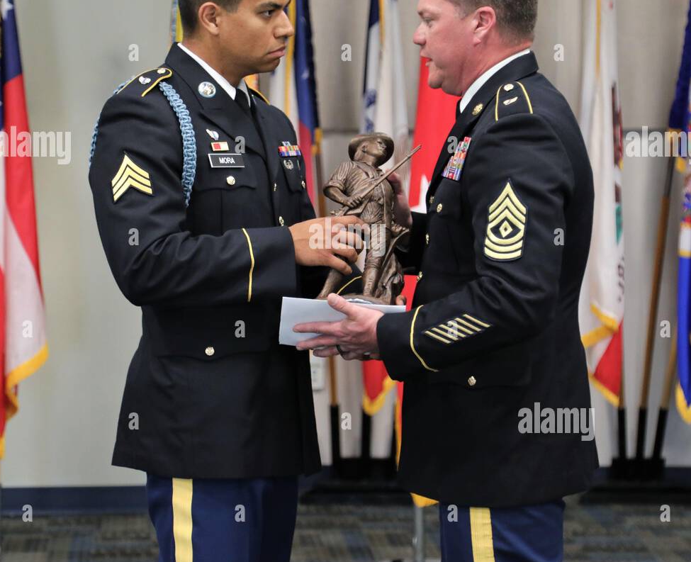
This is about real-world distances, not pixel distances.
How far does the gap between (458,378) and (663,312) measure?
3.16m

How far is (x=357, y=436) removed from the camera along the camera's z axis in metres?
4.76

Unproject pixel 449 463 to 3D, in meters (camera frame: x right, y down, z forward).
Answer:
(0.19, 0.33, 1.91)

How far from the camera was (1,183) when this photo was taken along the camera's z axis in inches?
146

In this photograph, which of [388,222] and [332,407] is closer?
[388,222]

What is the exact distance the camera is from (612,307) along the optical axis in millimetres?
4156

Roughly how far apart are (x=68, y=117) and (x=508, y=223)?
3030 millimetres

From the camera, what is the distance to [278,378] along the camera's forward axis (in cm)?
205

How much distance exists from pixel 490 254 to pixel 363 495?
3098 millimetres

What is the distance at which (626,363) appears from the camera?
15.8ft

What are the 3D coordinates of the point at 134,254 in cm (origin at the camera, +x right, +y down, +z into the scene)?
(-37, -5, 183)

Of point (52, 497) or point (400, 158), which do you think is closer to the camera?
point (400, 158)

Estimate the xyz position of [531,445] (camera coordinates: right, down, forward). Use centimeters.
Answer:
(33, 29, 187)

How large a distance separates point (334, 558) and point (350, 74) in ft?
6.97

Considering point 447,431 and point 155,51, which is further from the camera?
point 155,51

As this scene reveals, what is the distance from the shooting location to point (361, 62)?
186 inches

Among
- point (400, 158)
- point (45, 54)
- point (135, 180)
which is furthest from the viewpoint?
point (45, 54)

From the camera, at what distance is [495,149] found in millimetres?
1789

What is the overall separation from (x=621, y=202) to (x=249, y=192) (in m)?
2.56

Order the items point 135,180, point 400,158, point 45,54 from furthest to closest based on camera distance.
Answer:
point 45,54 → point 400,158 → point 135,180

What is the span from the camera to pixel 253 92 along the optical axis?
2.31 metres

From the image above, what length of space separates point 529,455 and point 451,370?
0.21 meters

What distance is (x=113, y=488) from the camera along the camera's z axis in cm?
453
